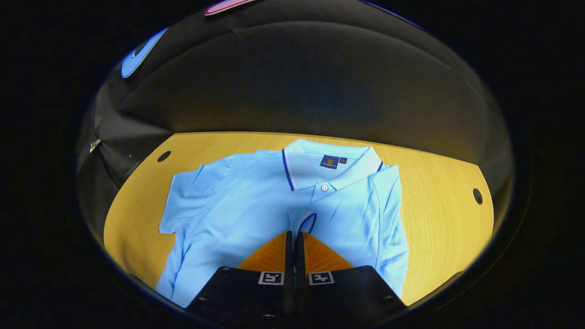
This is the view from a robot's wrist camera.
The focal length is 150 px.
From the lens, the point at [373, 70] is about 0.131 m away.
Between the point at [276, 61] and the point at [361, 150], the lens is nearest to the point at [276, 61].
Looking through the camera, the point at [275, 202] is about 0.182 m away.
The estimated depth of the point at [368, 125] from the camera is 0.232 m.
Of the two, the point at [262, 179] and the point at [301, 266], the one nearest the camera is the point at [301, 266].
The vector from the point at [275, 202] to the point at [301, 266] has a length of 0.111 m.
